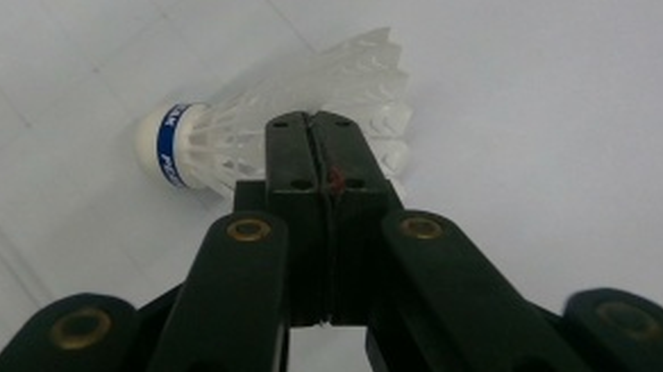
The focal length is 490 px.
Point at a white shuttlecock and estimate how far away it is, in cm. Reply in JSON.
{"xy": [198, 146], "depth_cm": 15.0}
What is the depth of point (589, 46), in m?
0.16
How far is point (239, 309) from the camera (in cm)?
6.2
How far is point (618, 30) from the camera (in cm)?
16.4
